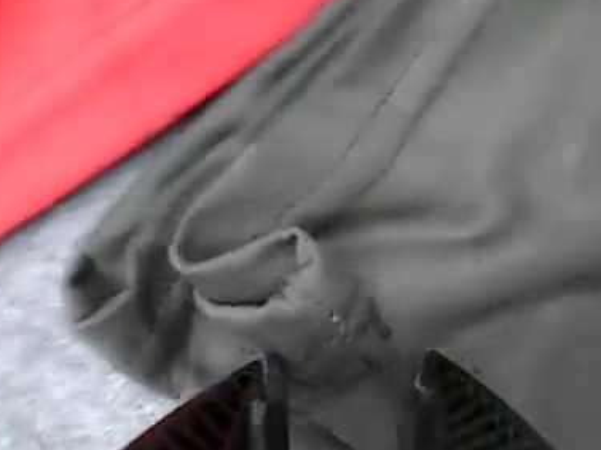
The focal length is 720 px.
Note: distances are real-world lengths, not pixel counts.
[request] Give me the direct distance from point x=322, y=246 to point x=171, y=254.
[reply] 2.7cm
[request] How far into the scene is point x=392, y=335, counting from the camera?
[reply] 13.7cm
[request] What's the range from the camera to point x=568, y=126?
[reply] 12.8cm
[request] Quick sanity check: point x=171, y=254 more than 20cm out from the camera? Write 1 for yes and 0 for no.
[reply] 0
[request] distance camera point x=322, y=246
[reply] 13.2cm
